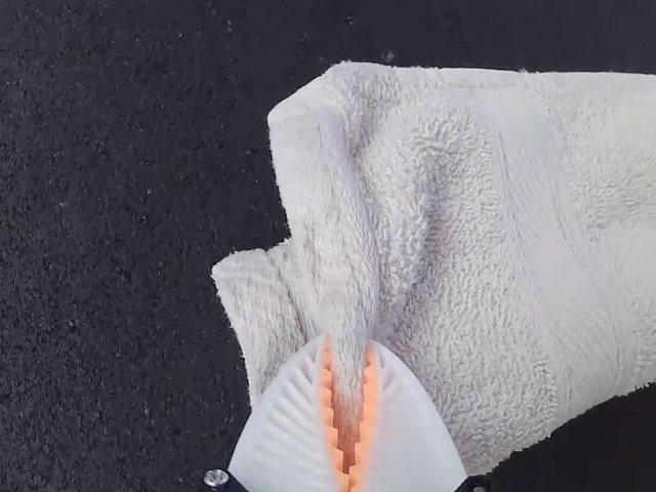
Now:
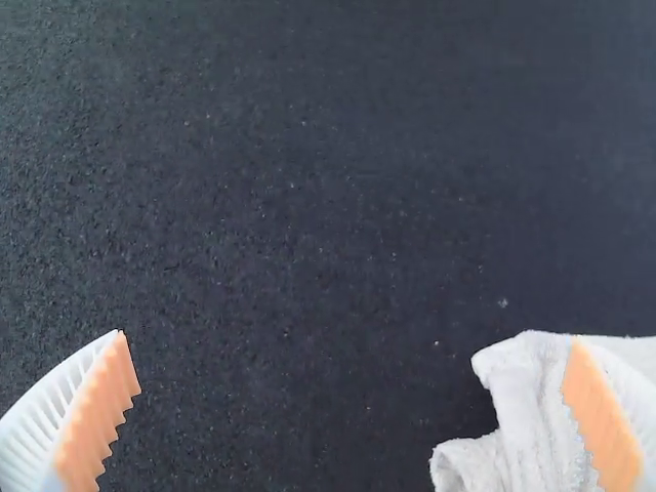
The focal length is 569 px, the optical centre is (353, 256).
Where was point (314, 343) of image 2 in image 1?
[136, 150]
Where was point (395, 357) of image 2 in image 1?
[243, 144]
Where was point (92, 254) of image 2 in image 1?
out of view
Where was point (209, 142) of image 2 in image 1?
out of view
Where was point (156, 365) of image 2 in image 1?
out of view
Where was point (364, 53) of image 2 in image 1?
out of view
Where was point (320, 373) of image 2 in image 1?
[147, 186]
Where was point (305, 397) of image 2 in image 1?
[134, 220]
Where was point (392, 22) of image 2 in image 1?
out of view
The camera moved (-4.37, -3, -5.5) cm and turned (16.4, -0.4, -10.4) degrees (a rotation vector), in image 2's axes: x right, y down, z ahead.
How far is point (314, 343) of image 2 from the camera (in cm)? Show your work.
Match in image 1: (136, 150)
Lens distortion: too large to triangulate
Estimated depth ≈ 20.8 cm
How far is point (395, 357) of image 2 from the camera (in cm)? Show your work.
Match in image 1: (243, 144)
Lens distortion: small
With the camera's turn undone = (243, 144) rotated by (-16.4, 0.4, 10.4) degrees = (256, 290)
Parallax in x = 256 - 395 = -139 px
Pixels from centre = 256 - 353 = -97 px
Depth = (focal length · move right - pixels from centre · move ahead) / parallax = (569 · (-4.37) - (-97) · (-5.5)) / (-139) = (-2486.53 - 533.5) / (-139) = -3020.03 / (-139) = 21.7 cm
